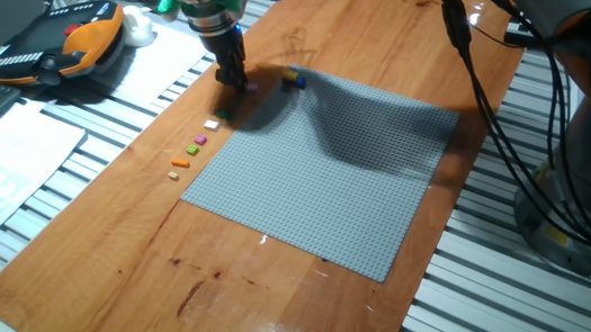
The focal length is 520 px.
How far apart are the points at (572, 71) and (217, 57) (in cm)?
63.7
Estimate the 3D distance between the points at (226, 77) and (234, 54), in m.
0.048
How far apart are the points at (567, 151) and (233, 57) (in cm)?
60.9
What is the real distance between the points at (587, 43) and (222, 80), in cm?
66.5
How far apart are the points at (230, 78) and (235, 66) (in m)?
0.035
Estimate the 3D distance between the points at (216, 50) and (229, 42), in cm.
2.8
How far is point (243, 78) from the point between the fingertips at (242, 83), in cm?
1.4
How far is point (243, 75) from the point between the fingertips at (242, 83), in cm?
1.6
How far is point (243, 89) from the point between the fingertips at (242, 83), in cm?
2.4
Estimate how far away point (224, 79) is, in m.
0.959
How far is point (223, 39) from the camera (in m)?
0.917
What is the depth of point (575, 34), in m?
0.515
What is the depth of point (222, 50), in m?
0.934
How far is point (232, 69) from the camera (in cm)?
99.5
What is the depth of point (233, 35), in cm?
92.6
